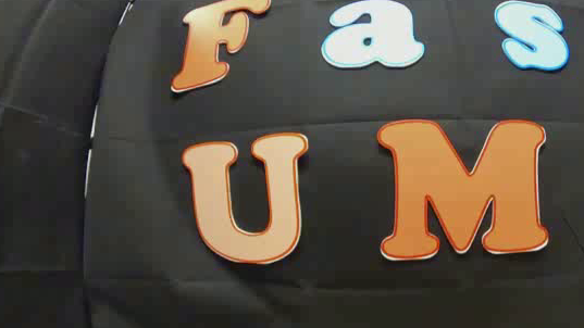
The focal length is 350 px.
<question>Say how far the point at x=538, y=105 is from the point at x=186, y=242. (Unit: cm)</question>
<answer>82.8 cm</answer>
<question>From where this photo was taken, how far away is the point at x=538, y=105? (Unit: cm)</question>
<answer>60.3 cm</answer>
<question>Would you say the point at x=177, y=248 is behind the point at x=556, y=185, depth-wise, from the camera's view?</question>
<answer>Yes</answer>
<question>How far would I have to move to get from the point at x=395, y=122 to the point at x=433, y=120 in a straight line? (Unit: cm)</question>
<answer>8.1 cm</answer>
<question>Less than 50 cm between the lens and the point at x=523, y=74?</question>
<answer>No</answer>
